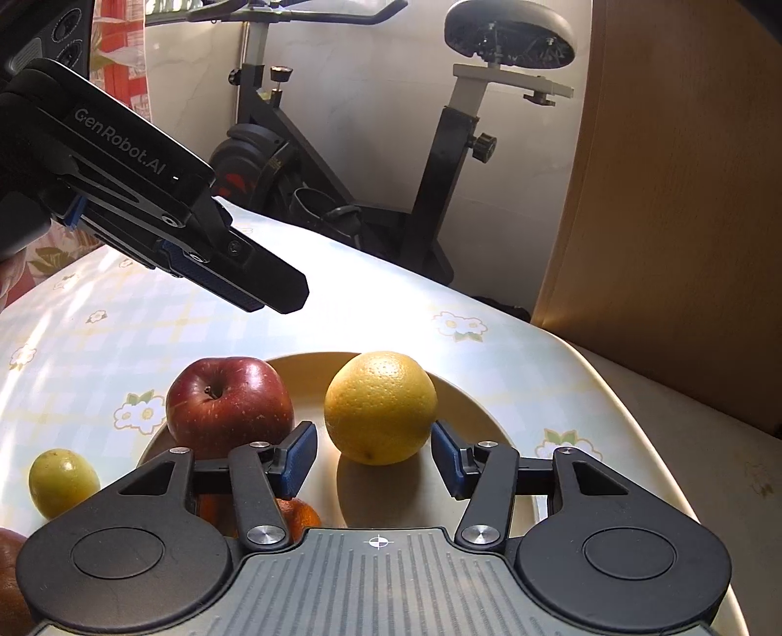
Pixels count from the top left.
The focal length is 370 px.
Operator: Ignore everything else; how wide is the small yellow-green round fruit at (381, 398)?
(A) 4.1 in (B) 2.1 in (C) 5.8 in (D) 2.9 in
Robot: B
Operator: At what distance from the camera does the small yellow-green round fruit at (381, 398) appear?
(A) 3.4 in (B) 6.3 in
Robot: B
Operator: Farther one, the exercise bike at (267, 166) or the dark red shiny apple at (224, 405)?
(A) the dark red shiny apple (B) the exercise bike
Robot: B
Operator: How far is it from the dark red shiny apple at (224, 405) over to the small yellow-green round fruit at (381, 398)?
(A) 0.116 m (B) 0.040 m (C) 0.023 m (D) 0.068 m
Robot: D
